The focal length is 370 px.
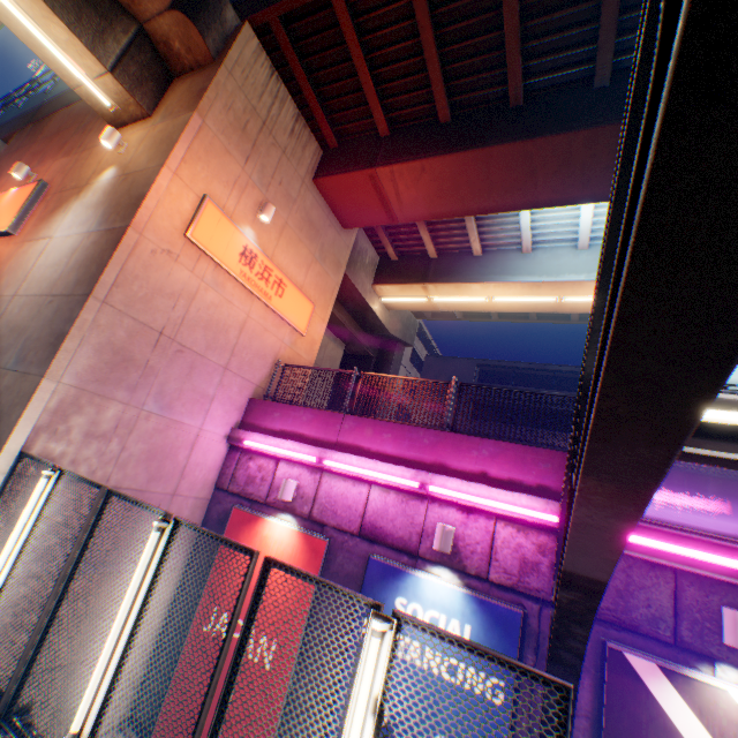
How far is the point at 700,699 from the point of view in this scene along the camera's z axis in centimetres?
453

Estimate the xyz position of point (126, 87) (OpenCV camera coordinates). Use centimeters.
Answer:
(-535, -621, 813)

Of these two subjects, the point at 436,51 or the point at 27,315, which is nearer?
the point at 27,315

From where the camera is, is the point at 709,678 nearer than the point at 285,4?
Yes

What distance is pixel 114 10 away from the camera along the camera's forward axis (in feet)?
25.6

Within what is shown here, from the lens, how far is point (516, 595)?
19.0ft

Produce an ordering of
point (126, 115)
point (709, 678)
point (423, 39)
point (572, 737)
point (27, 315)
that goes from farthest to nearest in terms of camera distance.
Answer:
point (126, 115), point (423, 39), point (27, 315), point (572, 737), point (709, 678)

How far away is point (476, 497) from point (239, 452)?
5.78 metres

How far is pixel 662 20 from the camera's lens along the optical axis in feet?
2.29

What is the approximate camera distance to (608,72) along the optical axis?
25.7ft

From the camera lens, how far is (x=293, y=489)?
777 cm

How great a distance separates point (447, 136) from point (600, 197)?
413 centimetres

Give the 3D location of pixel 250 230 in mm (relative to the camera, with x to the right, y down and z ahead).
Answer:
(-2970, -3492, 9273)

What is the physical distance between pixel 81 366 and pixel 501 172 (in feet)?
32.9

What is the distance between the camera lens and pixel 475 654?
2.46m

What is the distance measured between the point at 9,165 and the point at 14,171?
376cm

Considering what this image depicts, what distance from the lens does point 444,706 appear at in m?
5.50

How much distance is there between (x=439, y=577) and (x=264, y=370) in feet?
21.7

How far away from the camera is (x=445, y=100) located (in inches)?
365

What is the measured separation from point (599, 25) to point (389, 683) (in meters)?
11.0

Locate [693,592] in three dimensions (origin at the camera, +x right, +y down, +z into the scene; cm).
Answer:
(439, 302, 499)

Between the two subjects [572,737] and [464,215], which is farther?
[464,215]

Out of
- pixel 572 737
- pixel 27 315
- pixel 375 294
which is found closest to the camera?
pixel 572 737
